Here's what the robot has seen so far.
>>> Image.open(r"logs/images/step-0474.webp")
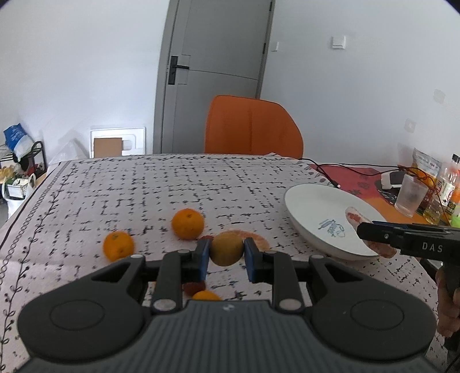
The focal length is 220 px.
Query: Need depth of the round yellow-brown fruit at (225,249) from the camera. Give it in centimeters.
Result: approximately 13.4cm
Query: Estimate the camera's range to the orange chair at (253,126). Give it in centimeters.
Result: approximately 88.0cm
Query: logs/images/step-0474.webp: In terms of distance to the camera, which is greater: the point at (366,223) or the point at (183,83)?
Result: the point at (183,83)
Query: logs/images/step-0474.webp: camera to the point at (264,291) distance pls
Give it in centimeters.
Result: approximately 21.4cm
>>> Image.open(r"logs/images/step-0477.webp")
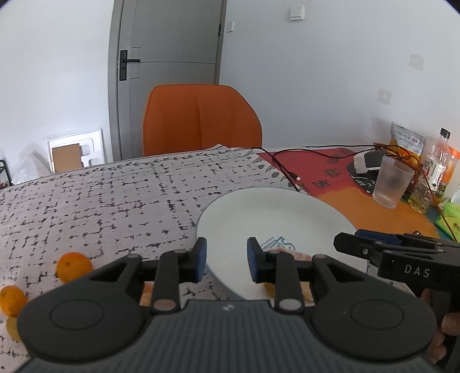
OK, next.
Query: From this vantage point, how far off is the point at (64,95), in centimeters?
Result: approximately 107.3cm
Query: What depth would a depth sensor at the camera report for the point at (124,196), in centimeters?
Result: approximately 32.3cm
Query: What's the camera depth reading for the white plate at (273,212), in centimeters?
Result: approximately 30.4cm
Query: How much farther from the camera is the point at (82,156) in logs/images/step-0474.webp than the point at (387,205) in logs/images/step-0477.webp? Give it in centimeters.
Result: 90.0cm
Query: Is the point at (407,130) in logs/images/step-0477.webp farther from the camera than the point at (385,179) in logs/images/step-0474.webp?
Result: nope
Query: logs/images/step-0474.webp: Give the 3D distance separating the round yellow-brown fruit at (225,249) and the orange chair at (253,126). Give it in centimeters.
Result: approximately 81.7cm
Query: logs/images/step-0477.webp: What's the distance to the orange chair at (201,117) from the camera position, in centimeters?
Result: approximately 76.8cm
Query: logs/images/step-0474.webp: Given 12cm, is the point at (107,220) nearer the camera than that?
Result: nope
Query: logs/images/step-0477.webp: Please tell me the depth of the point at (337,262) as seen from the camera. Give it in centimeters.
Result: approximately 8.7cm
